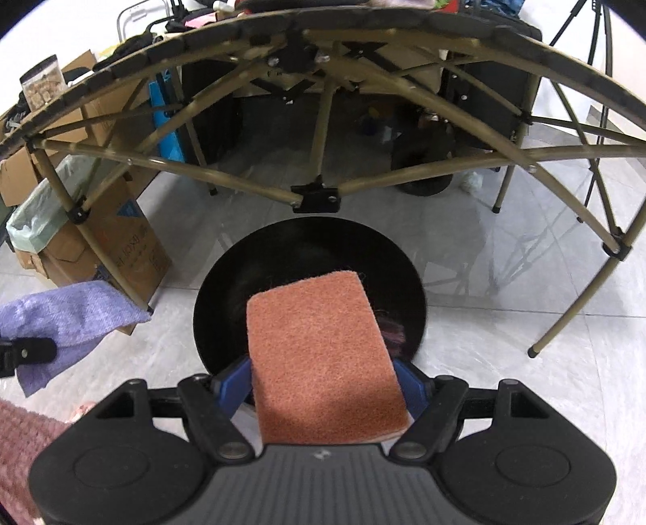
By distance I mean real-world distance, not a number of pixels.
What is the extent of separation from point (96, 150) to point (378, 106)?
1.098 m

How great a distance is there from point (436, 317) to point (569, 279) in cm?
42.0

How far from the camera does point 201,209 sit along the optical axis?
80.2cm

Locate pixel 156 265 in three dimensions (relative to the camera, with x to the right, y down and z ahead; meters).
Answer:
(-0.396, -0.060, 0.628)

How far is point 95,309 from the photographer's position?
7.80 inches

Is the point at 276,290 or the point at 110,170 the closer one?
the point at 276,290

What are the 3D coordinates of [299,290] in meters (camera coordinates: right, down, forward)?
(-0.013, 0.000, 0.155)

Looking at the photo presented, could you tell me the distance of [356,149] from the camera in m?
0.926

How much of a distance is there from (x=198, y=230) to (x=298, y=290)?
27.58 inches

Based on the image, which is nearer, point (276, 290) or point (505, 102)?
point (276, 290)

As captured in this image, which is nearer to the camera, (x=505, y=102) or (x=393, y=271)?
(x=393, y=271)

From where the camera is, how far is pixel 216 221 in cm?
76.5

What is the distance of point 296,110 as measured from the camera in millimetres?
1153

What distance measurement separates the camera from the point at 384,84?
177 mm

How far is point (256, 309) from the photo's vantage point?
0.152 m

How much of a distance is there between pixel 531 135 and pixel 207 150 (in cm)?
141.4

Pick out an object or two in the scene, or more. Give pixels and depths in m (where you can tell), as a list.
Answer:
- orange sponge [318, 356]: 0.132 m
- table [363, 24]

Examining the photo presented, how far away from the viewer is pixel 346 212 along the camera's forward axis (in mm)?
744
